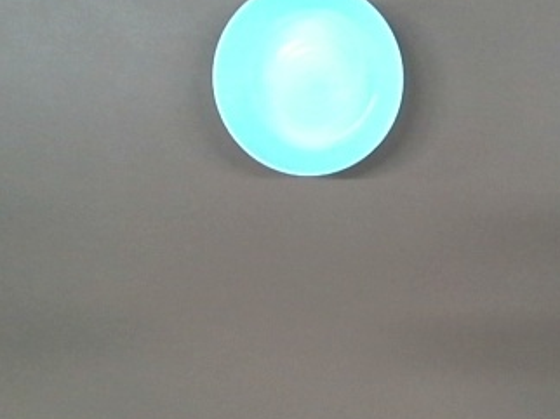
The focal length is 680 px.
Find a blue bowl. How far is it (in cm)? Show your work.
Pixel: (308, 77)
Edge pixels: (213, 78), (404, 78)
Apparent span = 404 - 213 = 191 px
Real span ≈ 12.1 cm
Distance = focal length × real span / apparent span = 680 × 12.1 / 191 = 43.1 cm
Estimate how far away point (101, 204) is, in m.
0.494
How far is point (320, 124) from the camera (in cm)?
46.5
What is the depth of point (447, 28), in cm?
44.9
